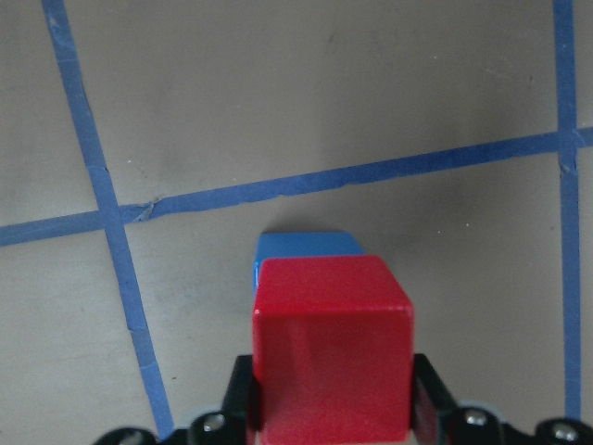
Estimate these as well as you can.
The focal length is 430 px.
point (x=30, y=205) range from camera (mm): 215
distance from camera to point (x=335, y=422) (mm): 143
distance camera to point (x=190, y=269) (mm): 225
